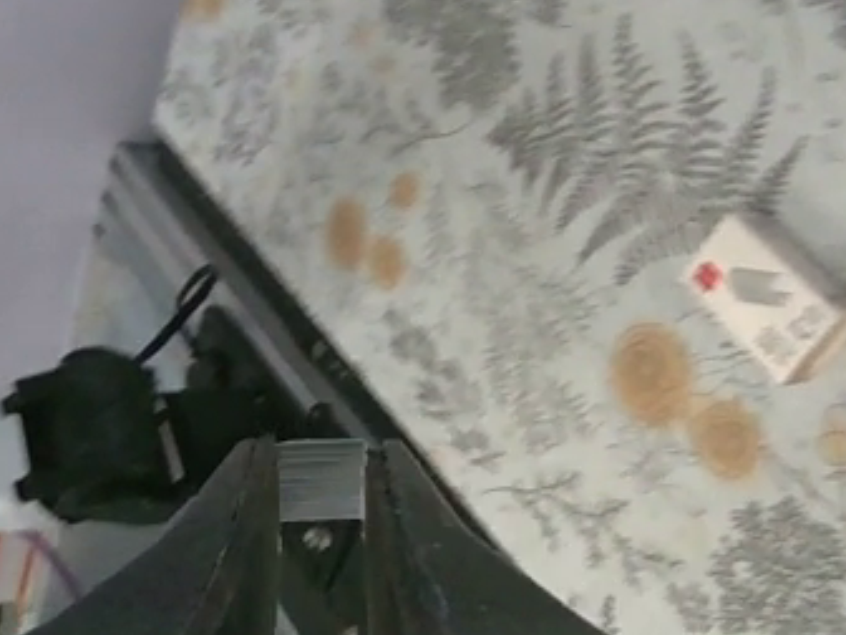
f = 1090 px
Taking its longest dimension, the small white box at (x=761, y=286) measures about 5.8 cm.
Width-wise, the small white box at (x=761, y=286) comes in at 3.5 cm.
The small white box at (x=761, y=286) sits 35.9 cm from the camera.
